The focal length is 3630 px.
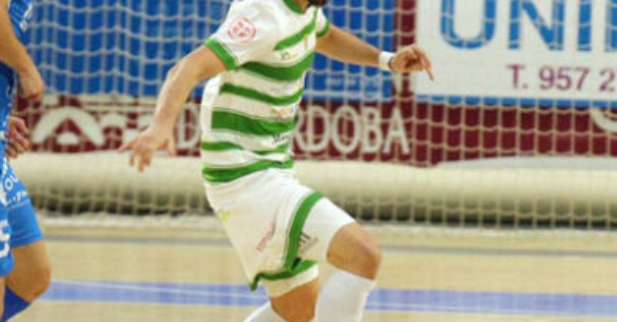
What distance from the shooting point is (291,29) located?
11.4 meters

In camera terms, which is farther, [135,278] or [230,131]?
[135,278]

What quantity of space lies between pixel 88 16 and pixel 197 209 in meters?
2.08

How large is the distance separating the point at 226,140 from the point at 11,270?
1.72 meters

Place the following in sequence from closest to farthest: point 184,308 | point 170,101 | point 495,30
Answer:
point 170,101 < point 184,308 < point 495,30

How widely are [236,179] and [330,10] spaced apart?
21.1m

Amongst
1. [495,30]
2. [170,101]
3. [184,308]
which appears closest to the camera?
[170,101]

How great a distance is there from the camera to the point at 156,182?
3229cm

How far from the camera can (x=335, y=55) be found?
12341 mm

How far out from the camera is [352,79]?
106ft

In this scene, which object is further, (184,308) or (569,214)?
(569,214)

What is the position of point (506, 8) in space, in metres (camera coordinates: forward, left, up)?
(31.39, -1.71, 1.32)

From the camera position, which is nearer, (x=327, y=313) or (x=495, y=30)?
(x=327, y=313)

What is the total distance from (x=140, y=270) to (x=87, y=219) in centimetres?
864

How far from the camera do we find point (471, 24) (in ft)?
103

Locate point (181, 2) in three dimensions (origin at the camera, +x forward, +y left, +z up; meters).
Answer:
(32.40, 1.14, 1.42)

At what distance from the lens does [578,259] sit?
88.8 ft

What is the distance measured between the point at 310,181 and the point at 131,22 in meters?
2.74

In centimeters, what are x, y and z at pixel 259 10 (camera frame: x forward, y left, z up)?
(1131, 15, 47)

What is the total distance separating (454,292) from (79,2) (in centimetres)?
1186

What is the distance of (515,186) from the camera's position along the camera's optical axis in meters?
31.5

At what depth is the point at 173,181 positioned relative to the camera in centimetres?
3211

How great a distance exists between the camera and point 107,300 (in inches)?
802
